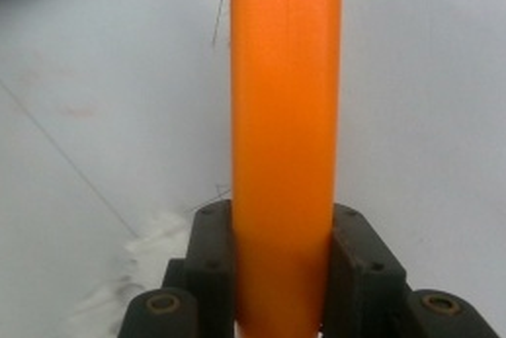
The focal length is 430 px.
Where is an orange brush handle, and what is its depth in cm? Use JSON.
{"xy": [286, 8], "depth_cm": 7.8}
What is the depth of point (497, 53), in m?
0.183
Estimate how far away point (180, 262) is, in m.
0.090
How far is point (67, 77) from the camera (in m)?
0.221
